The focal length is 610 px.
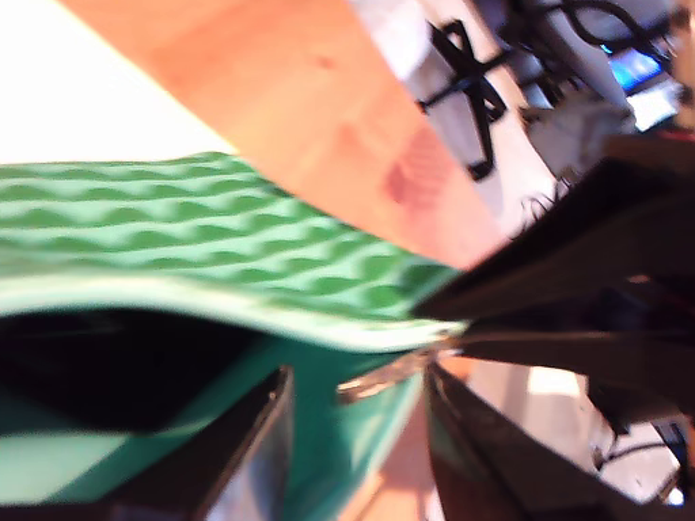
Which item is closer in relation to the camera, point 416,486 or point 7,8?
point 7,8

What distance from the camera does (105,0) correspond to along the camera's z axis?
277 millimetres

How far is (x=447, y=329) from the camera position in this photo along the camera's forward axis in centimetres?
16.5

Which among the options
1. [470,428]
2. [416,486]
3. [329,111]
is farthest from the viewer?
[329,111]

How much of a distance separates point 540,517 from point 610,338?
10.2 centimetres

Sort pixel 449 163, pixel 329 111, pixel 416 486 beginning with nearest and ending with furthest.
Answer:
pixel 416 486, pixel 329 111, pixel 449 163

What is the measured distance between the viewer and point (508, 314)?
176mm

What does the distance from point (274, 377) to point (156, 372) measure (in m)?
0.097

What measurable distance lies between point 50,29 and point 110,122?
43 mm

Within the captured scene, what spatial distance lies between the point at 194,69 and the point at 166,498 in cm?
26.4

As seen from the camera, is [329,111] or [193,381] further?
[329,111]

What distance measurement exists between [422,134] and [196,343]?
292 mm

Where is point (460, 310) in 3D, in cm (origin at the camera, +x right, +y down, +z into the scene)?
(3.0, 1.3, 16.4)

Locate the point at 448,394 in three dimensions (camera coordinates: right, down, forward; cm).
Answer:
(1.9, 2.5, 11.4)

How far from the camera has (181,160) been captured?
0.907 feet

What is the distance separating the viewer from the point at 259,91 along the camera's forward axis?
338 mm

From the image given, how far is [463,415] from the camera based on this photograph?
105mm

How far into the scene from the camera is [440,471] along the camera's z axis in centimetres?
11.8

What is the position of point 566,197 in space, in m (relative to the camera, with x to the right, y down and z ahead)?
(0.066, -0.019, 0.188)

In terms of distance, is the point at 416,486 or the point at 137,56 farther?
the point at 416,486

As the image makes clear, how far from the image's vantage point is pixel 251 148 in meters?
0.319

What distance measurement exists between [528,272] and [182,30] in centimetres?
22.9

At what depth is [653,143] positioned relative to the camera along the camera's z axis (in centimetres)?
16.3
